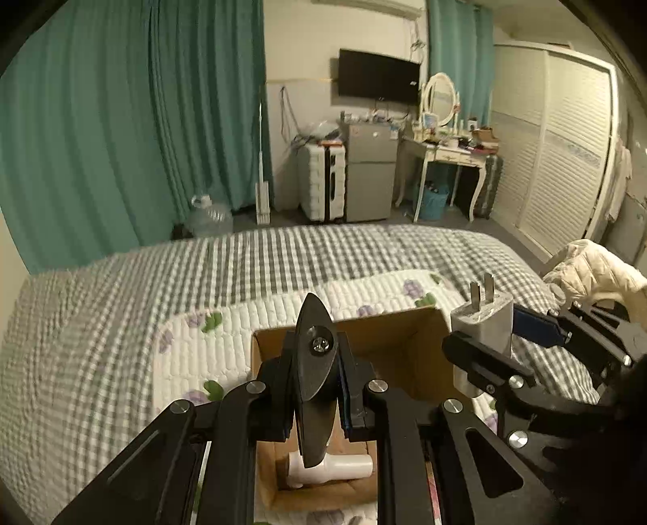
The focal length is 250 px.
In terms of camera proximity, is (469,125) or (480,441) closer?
(480,441)

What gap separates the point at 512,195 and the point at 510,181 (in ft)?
0.437

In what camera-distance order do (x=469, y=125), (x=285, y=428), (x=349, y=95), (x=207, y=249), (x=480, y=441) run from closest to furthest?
1. (x=480, y=441)
2. (x=285, y=428)
3. (x=207, y=249)
4. (x=349, y=95)
5. (x=469, y=125)

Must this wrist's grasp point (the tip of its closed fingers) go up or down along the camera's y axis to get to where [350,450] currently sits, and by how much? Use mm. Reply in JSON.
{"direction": "down", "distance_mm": 184}

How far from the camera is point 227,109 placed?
159.3cm

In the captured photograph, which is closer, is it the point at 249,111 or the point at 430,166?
the point at 249,111

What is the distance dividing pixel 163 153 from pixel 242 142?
688 millimetres

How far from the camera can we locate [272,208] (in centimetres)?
216.4

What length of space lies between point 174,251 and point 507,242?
249.8 cm

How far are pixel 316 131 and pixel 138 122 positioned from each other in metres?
1.307

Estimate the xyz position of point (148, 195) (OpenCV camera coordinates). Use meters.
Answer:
(-1.184, -0.579, 1.424)

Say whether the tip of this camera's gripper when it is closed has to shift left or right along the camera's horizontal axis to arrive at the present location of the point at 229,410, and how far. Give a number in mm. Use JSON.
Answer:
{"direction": "left", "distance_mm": 25}

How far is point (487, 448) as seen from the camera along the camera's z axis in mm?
44

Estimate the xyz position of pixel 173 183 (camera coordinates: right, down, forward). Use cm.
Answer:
(-120.8, -80.3, 178.5)

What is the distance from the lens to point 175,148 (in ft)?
5.414

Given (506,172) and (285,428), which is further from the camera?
(506,172)

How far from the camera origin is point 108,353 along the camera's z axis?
283 millimetres

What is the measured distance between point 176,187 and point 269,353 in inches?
82.57

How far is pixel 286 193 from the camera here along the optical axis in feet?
6.894

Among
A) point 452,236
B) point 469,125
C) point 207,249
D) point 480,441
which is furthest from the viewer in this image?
point 469,125

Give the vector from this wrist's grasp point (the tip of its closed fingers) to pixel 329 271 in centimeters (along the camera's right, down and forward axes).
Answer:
(2.7, -4.4, 32.4)

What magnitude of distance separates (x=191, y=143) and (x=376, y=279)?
2.013m

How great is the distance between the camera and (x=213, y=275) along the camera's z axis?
0.449 metres

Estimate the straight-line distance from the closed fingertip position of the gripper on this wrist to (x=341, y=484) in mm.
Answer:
232

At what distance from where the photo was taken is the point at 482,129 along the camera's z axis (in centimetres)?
171.0

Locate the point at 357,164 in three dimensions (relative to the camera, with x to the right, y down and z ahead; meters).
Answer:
(0.315, -0.821, 1.670)

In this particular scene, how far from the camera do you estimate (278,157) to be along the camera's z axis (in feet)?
6.225
